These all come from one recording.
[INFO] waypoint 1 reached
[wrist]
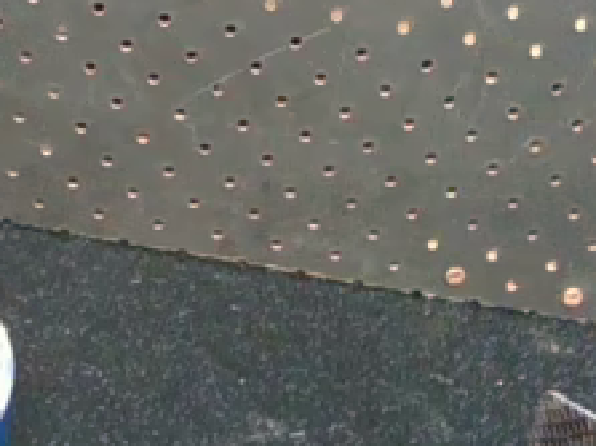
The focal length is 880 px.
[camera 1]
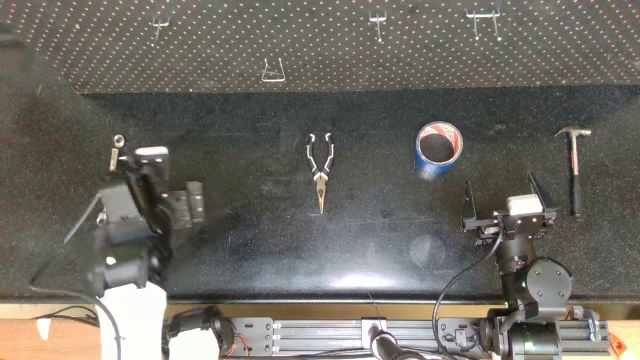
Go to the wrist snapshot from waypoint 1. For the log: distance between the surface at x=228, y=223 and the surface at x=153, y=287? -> 42 mm
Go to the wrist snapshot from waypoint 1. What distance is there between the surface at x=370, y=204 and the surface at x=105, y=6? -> 136 mm
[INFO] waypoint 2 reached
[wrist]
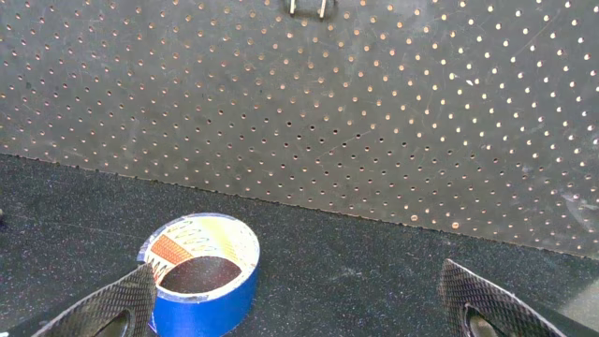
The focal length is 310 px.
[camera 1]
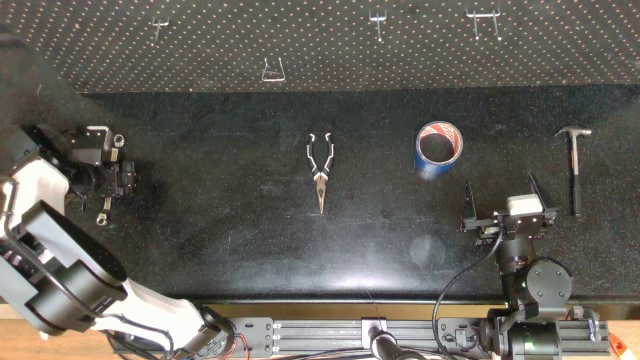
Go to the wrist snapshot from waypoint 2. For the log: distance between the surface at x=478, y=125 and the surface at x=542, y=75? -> 68 mm
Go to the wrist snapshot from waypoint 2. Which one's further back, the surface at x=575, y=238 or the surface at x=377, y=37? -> the surface at x=575, y=238
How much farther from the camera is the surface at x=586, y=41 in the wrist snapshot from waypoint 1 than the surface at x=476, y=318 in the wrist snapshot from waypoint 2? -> 264 mm
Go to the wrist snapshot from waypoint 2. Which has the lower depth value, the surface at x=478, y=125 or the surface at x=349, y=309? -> the surface at x=349, y=309
